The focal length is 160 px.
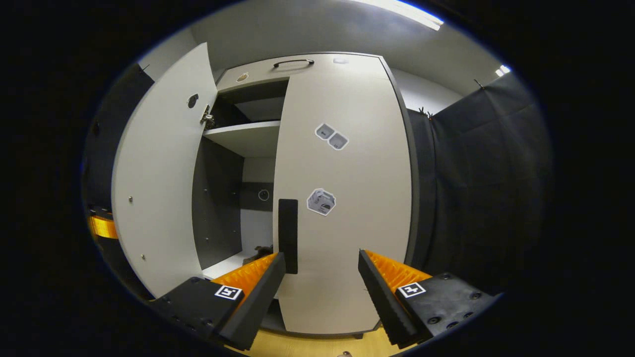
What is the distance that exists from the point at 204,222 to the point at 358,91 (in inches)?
22.20

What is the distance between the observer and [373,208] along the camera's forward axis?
0.813 feet

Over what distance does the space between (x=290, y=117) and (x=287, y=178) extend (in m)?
0.136

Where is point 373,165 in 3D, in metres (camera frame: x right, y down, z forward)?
(0.093, -0.032, 0.257)

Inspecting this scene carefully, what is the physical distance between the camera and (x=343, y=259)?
0.238 m

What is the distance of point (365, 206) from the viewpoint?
0.818ft

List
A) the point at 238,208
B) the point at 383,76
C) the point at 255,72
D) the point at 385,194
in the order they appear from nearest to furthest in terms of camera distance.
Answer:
1. the point at 385,194
2. the point at 383,76
3. the point at 255,72
4. the point at 238,208

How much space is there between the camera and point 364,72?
0.952ft

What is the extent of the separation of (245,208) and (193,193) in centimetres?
31.5

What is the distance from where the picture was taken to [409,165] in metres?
0.253

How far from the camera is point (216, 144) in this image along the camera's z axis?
41.5 centimetres

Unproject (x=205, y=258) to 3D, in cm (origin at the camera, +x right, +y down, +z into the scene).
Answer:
(-34.1, 25.9, 32.7)

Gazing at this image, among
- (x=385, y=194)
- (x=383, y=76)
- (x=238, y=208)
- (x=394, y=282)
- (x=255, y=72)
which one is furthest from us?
(x=238, y=208)

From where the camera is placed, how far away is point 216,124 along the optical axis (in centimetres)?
38.5

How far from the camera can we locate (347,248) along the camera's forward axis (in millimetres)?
241

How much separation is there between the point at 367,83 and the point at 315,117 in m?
0.170

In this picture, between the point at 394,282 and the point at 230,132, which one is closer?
the point at 394,282

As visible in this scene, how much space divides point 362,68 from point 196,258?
0.728 meters

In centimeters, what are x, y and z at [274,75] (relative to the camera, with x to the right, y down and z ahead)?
(-11.9, -32.1, 31.4)

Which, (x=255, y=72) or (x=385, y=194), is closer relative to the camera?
(x=385, y=194)

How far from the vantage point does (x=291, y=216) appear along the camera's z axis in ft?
0.774

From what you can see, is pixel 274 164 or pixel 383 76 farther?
pixel 274 164

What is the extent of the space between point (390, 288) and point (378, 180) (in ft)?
0.679
